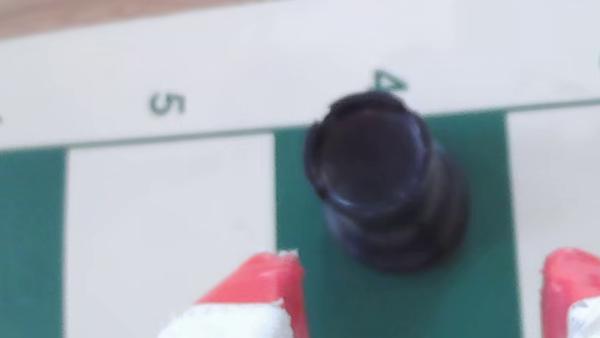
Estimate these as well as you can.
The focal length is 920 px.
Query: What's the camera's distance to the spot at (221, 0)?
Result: Approximately 6.4 in
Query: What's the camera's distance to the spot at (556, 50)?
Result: Approximately 5.8 in
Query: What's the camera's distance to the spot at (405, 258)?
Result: Approximately 5.4 in
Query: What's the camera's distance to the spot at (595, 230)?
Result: Approximately 5.5 in
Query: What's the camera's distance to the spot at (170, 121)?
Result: Approximately 6.3 in
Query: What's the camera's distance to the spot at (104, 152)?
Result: Approximately 6.3 in
